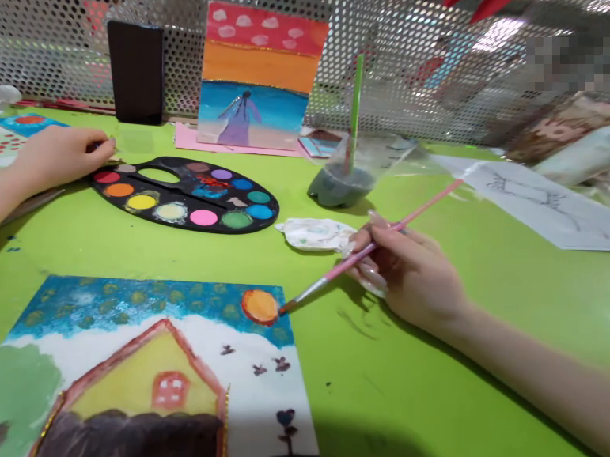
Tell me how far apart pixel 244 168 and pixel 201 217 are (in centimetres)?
14.3

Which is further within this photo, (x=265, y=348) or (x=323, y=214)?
(x=323, y=214)

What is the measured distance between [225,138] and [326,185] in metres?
0.195

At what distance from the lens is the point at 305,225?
10.64 inches

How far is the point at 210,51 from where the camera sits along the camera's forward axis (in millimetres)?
303

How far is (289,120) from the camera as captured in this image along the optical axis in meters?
0.405

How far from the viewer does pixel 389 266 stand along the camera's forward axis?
0.239m

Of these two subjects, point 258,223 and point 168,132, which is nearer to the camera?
point 258,223

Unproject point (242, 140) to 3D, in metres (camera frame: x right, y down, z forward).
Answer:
(-0.097, -0.189, 0.386)

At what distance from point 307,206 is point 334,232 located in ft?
0.239

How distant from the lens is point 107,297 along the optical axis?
0.474 feet

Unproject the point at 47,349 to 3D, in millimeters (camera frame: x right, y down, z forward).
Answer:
(-145, 96, 111)

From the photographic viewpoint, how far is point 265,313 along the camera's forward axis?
0.189 m

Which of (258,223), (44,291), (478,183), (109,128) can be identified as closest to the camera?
(44,291)

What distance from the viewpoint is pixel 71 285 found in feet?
0.453

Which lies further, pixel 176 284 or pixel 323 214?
pixel 323 214

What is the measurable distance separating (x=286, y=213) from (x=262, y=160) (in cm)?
14.0

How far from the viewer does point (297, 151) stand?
43.0 cm

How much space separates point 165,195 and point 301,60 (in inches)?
13.37

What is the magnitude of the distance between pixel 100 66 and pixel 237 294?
502 millimetres

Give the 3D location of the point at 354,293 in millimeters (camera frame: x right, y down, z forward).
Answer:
(38, 74, 245)

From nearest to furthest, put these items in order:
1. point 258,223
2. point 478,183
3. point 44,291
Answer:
point 44,291 → point 258,223 → point 478,183

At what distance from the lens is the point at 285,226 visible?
0.266m
